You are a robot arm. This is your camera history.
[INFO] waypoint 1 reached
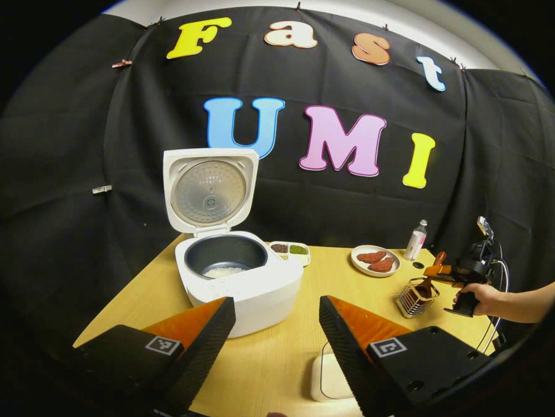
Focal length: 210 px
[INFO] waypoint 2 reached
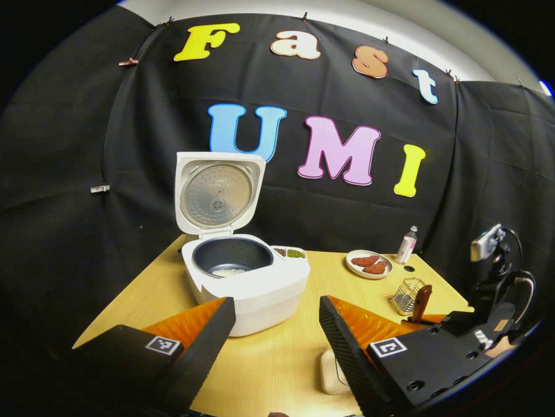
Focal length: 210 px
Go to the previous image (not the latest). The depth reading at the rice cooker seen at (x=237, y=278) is 348 millimeters.
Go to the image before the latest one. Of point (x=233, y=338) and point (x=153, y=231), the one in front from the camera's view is point (x=233, y=338).
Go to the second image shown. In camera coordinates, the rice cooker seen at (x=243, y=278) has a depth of 362 millimeters.
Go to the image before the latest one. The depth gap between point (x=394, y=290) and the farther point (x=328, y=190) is 304 millimeters.
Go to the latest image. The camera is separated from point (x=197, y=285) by 358 millimeters.
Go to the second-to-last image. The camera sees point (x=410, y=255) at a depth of 719 millimeters.
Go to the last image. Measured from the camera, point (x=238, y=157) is 494 millimeters away.
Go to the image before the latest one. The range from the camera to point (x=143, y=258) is 905 millimeters.
